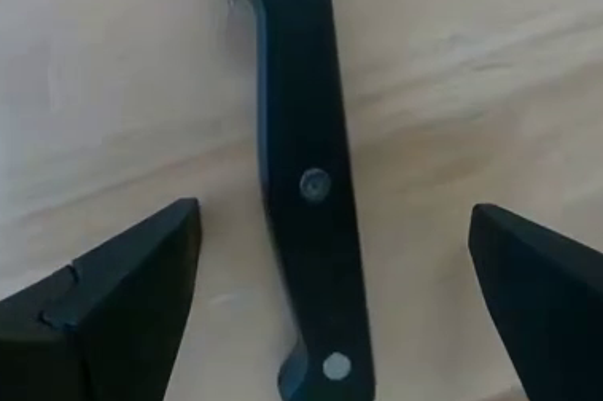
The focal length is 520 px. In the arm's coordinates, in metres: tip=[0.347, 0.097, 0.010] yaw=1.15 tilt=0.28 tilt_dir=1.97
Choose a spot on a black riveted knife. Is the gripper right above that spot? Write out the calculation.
Black riveted knife: at (306, 169)
Going straight down, the gripper lands at: (332, 231)
Offset right in the image ≈ -0.009 m
Offset up in the image ≈ 0.017 m
Image right, in the arm's axes = (cos(yaw), sin(yaw)) = (cos(1.15), sin(1.15)) = (0.408, 0.913)
Image up, in the arm's axes = (-sin(yaw), cos(yaw)) = (-0.913, 0.408)
Move = offset right × image right + offset up × image up = -0.009 × (0.408, 0.913) + 0.017 × (-0.913, 0.408) = (-0.019, -0.001) m
Goal = tip + move = (0.347, 0.097) + (-0.019, -0.001) = (0.328, 0.096) m
Distance to move = √((-0.019)² + (-0.001)²) = 0.019 m
Lined up (within 0.02 m)? 0.019 < 0.02, so yes
